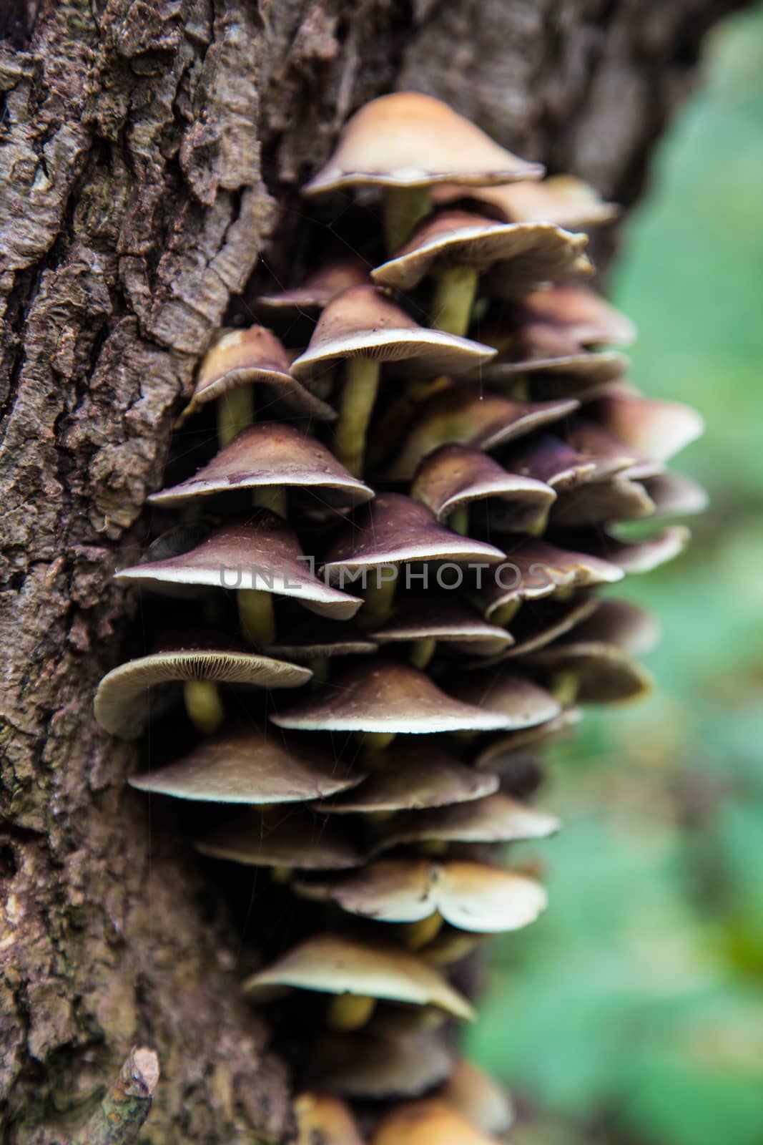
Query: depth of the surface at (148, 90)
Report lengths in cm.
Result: I'd say 21.4 cm.
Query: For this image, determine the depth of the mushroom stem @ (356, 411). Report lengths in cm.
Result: Depth: 23.2 cm.
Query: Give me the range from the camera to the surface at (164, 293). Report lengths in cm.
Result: 22.2 cm from the camera.
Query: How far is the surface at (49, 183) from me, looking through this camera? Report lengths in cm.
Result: I'd say 20.8 cm.
